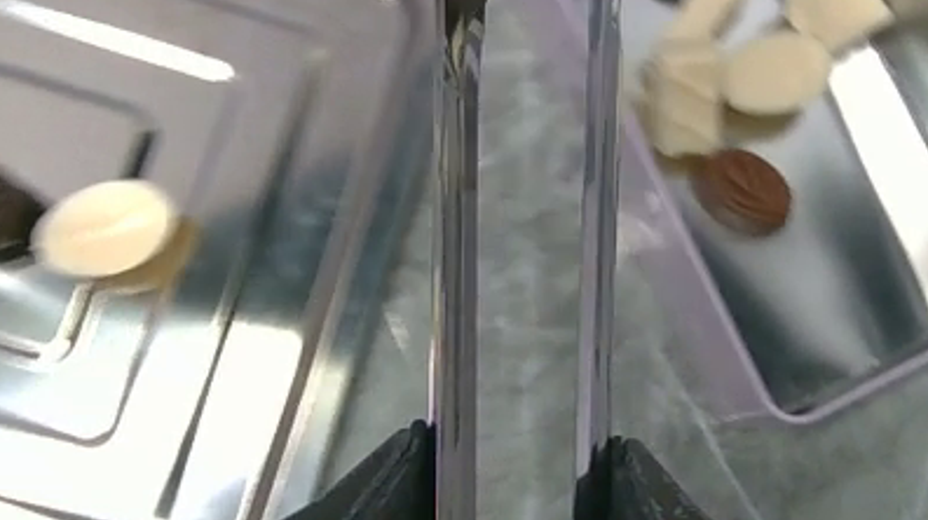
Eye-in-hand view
To centre the tray @ 116,5 in the next shot, should the wrist yaw right or left? Left
Which way, right or left, should the tray @ 116,5 be pushed, as seen from the camera, to bring it to the middle of the picture? Right
